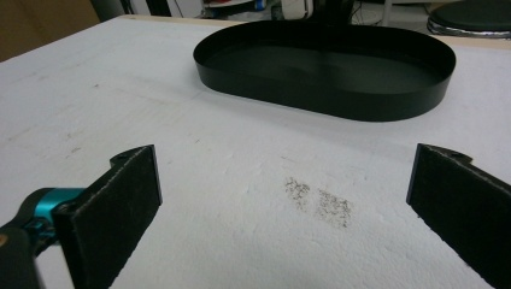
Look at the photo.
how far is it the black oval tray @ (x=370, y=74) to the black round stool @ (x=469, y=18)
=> 846 millimetres
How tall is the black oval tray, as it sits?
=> 29 millimetres
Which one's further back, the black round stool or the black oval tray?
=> the black round stool
